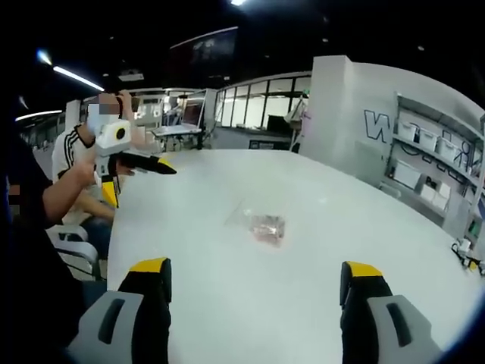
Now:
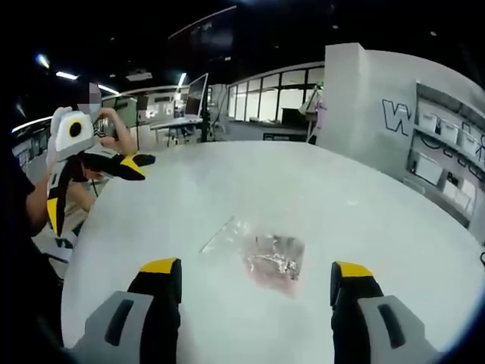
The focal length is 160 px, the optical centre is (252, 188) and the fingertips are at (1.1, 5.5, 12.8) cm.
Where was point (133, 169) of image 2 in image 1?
[168, 166]
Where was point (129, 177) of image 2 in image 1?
[164, 171]
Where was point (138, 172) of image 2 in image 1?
[172, 168]
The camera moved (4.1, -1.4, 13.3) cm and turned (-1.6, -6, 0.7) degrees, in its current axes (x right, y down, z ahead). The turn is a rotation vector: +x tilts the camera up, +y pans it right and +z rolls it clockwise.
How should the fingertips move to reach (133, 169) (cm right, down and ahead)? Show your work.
Match in image 1: (168, 166)
Lens distortion: too large to triangulate
Depth by eye ~ 22.5 cm
Right of the camera ~ -21.0 cm
Down from the camera ~ -3.4 cm
From the fingertips = (right, down, depth) - fingertips = (-21.0, -3.4, 22.5) - (1.1, 5.5, 12.8) = (-22.1, -8.9, 9.7) cm
Is that point where the fingertips would close? no
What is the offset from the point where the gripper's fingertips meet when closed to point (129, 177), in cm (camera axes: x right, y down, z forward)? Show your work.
Match in image 1: (164, 171)
Lens distortion: too large to triangulate
Depth by eye ~ 22.4 cm
Right of the camera ~ -22.1 cm
Down from the camera ~ -2.1 cm
From the fingertips = (right, down, depth) - fingertips = (-22.1, -2.1, 22.4) - (1.1, 5.5, 12.8) = (-23.2, -7.6, 9.6) cm
Is that point where the fingertips would close? no
